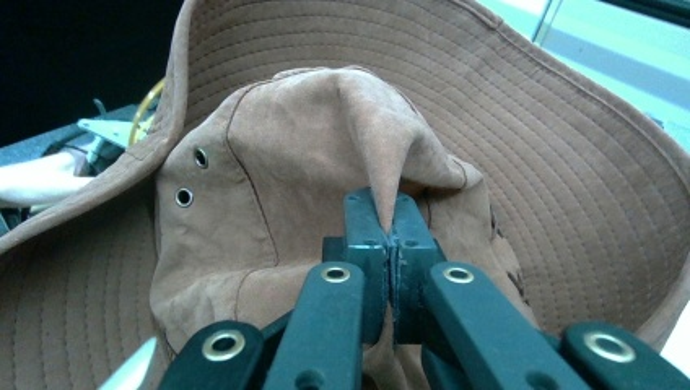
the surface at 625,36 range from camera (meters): 1.14
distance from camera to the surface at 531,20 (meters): 1.28
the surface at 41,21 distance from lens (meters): 1.09
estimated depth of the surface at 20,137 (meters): 1.29
